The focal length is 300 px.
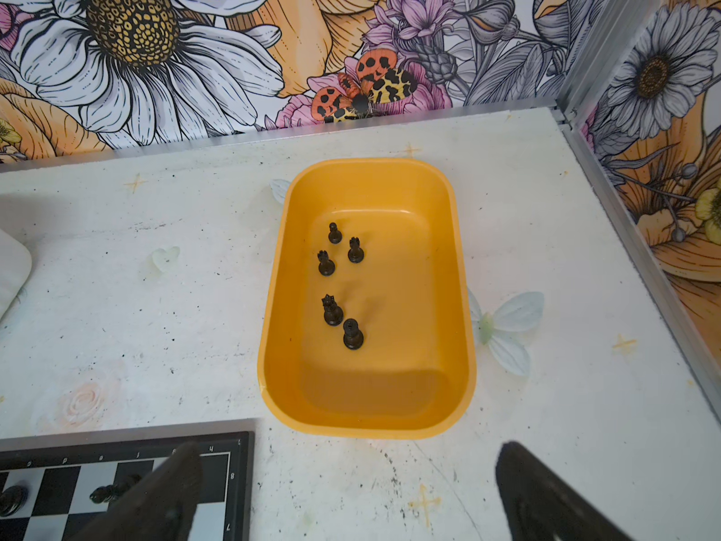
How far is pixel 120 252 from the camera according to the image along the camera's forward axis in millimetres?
359

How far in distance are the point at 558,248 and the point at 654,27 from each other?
0.268m

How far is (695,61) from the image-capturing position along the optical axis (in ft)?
1.094

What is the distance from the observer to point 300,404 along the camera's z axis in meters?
0.260

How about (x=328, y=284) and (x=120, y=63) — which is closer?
(x=328, y=284)

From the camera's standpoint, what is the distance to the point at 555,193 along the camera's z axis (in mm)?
374

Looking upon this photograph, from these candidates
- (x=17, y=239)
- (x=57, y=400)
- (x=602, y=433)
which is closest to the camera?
(x=602, y=433)

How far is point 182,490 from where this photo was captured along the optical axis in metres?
0.078

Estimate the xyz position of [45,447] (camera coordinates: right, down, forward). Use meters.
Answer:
(-0.291, 0.153, 0.261)

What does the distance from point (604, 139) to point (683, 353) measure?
0.971 ft

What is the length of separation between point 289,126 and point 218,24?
0.142 m

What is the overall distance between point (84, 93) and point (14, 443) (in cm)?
39.8

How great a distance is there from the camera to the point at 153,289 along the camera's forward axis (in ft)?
1.096

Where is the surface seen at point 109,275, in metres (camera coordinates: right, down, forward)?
(-0.295, 0.006, 0.345)

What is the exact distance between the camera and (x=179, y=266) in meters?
0.347

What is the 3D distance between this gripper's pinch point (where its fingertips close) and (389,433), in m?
0.123

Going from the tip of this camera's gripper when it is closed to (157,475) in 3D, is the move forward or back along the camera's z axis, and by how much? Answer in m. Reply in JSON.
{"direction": "back", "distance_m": 0.018}

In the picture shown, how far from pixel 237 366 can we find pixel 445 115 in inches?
16.98

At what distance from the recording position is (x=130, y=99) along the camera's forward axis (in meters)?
0.415

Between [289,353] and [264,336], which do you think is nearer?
[264,336]

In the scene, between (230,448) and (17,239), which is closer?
(230,448)

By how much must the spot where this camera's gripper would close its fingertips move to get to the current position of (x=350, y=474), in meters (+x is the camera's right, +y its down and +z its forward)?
(-0.004, 0.105, 0.155)

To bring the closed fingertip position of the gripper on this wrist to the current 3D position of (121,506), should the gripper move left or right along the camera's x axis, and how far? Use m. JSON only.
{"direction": "left", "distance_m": 0.049}

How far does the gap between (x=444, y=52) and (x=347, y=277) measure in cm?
31.4

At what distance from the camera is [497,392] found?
0.273 m

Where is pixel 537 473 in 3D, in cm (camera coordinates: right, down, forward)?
(4.6, 4.9, 7.7)

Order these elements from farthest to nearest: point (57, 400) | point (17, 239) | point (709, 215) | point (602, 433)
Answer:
point (17, 239) > point (709, 215) > point (57, 400) > point (602, 433)
